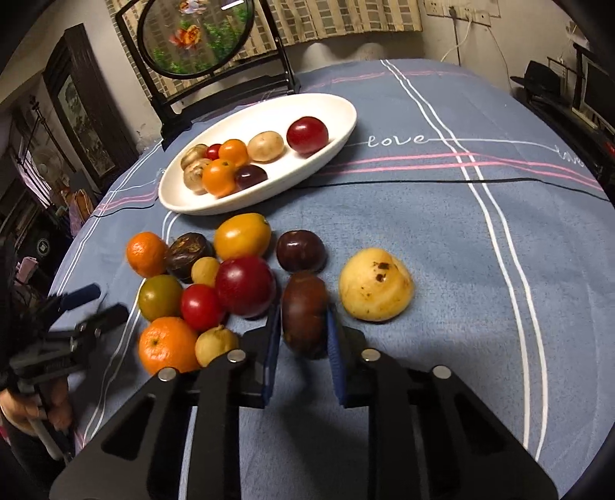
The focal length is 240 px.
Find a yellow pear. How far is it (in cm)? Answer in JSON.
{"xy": [376, 284], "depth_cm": 10.5}
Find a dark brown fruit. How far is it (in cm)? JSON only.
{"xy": [303, 307], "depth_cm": 10.6}
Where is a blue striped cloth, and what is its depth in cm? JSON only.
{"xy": [423, 238], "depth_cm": 14.2}
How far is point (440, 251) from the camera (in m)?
0.133
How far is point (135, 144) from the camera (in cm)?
123.2
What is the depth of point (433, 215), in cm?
14.9
